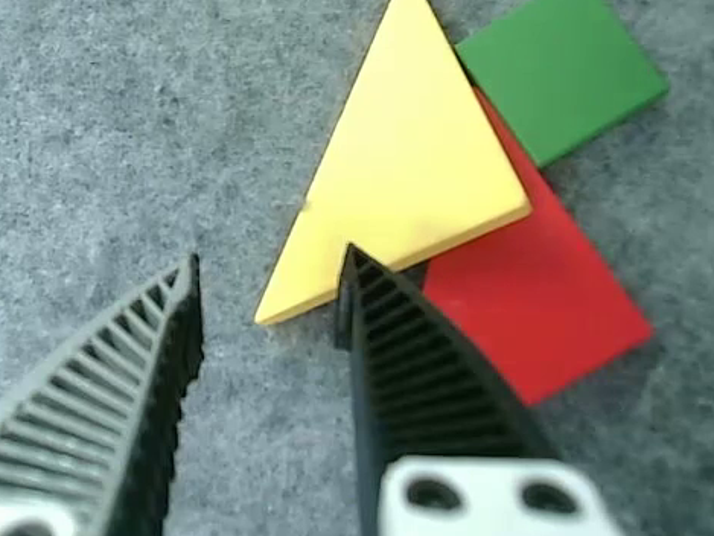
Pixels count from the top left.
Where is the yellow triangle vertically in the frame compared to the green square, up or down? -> Down.
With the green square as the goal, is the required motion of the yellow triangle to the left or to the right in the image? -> Right.
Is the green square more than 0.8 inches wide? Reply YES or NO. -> YES.
